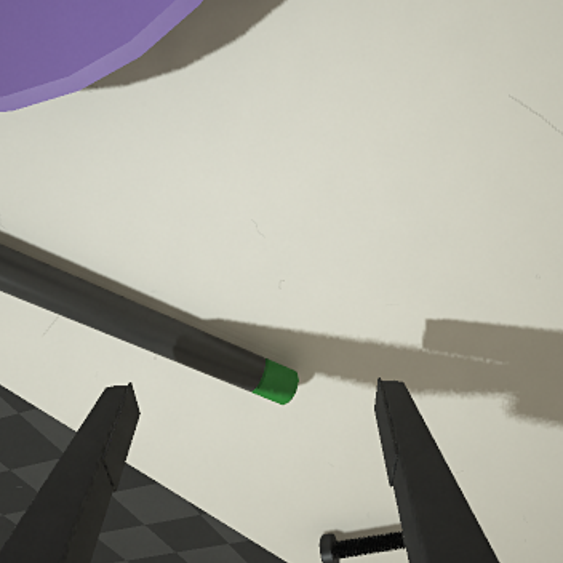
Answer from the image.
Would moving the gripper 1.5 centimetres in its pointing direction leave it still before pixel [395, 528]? Yes.
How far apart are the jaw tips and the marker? Approximately 6 centimetres.
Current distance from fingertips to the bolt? Approximately 15 centimetres.
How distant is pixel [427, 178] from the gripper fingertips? Approximately 8 centimetres.
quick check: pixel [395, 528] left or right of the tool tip Right.
